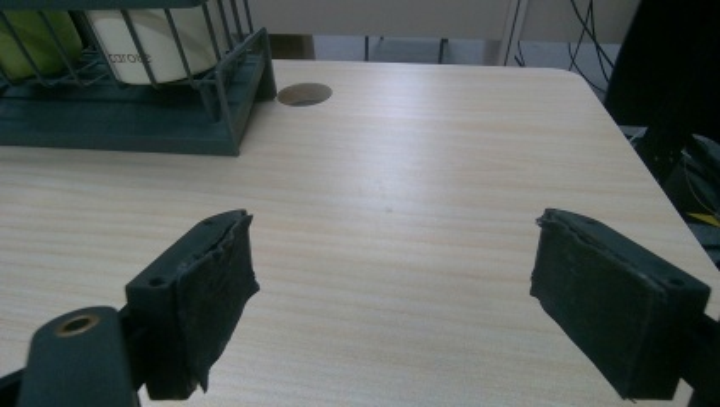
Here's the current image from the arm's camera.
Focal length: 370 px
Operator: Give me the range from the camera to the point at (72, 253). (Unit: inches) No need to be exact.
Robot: The camera is 8 in from the point at (72, 253).
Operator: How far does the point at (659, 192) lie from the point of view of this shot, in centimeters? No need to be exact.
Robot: Somewhere near 22 cm.
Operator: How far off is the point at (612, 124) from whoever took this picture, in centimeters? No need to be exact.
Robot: Its depth is about 28 cm.
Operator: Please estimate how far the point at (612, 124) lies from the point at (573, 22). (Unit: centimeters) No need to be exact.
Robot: Just about 129 cm.
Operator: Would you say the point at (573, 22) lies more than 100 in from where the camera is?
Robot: no
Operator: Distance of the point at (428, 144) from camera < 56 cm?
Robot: yes
